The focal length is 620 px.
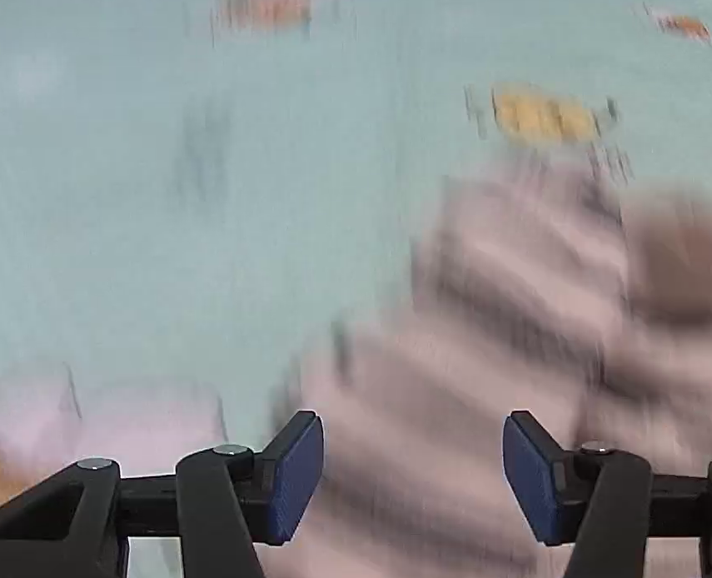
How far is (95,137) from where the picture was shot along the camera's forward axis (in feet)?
1.436

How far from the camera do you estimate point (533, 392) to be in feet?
0.800

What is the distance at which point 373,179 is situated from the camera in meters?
0.402

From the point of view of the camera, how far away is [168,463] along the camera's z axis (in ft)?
0.844

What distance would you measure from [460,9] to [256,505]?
652 millimetres

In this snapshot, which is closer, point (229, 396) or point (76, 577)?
point (76, 577)

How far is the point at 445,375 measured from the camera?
9.63 inches

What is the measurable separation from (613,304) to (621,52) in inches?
17.49

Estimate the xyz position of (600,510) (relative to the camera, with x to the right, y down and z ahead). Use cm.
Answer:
(3.4, 3.2, 8.0)

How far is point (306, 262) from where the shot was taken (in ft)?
1.139

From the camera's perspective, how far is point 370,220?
1.227 feet

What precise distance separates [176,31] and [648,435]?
1.836 feet

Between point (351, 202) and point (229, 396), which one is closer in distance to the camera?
point (229, 396)

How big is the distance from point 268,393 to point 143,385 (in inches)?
2.45

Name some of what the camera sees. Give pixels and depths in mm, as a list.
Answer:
- mint-green quilted bedspread (131, 142): 431 mm
- pink-and-grey striped garment (598, 341): 259 mm

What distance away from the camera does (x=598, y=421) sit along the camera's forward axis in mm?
246

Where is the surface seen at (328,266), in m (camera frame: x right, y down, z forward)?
(-0.015, -0.012, 0.344)

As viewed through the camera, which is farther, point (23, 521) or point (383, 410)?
point (383, 410)
